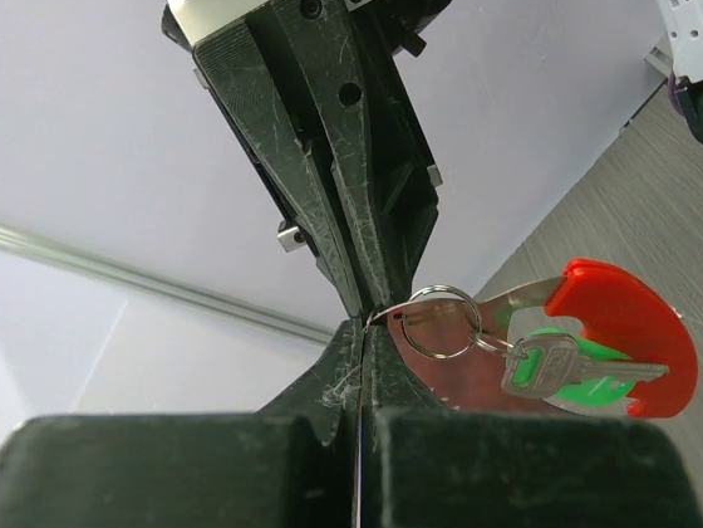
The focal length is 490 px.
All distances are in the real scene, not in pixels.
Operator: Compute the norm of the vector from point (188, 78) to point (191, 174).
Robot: They're about 15.5 cm apart.
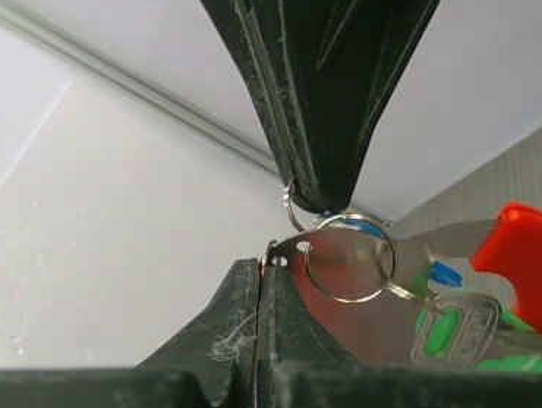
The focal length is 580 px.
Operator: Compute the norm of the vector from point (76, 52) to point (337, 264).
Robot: They're about 85.6 cm apart.
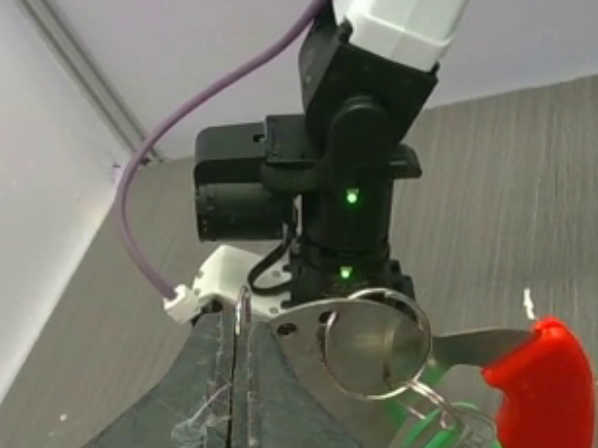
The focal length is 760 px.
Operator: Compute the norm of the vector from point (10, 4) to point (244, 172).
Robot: They're about 62.2 cm apart.
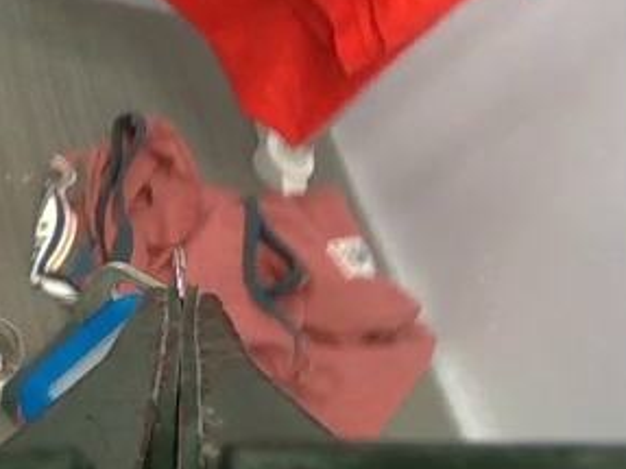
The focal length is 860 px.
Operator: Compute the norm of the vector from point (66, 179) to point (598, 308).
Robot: They're about 44.8 cm apart.
